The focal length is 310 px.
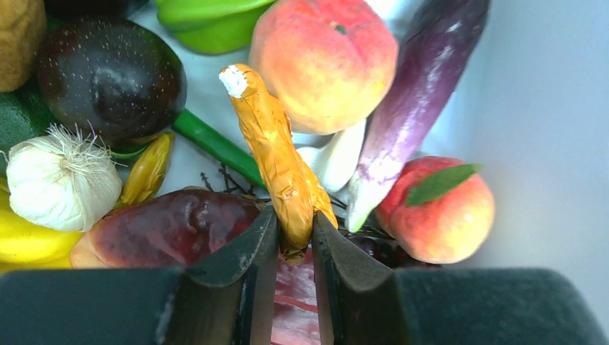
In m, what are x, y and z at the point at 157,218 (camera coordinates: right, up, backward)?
(-0.068, -0.021, -0.148)

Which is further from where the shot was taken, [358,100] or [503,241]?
[503,241]

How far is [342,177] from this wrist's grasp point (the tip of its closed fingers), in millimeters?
62

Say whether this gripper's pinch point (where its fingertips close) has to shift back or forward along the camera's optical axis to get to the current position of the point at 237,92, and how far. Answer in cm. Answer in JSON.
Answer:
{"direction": "back", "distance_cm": 4.1}

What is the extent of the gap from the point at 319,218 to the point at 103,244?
103 mm

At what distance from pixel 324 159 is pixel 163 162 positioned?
0.311ft

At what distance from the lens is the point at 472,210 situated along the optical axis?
17.9 centimetres

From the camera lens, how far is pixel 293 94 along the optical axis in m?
0.146

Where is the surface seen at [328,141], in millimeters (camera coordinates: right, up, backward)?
(20, 23, -208)

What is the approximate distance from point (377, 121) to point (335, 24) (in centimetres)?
7.3

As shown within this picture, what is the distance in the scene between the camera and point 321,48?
14.3 cm

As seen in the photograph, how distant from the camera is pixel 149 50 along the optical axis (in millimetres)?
148

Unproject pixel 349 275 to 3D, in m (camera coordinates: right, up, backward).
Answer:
(0.012, -0.023, -0.071)

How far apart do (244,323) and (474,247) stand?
168 millimetres

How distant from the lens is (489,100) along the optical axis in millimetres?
212

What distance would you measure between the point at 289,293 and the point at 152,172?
0.098 m

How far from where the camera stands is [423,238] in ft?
0.604

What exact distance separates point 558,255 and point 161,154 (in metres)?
0.222

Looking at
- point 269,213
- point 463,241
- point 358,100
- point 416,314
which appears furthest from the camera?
point 463,241

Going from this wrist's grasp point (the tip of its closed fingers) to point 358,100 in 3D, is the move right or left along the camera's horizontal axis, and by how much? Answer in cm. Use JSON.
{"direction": "right", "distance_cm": 3.1}

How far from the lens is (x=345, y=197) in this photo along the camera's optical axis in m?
0.207

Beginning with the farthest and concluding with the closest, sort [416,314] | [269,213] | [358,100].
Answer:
[358,100]
[269,213]
[416,314]

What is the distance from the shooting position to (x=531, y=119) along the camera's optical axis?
18.4cm

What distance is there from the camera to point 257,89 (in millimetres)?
110

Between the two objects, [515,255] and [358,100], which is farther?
[515,255]

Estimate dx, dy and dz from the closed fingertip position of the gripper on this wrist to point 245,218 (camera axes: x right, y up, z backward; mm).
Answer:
(-25, -3, -8)
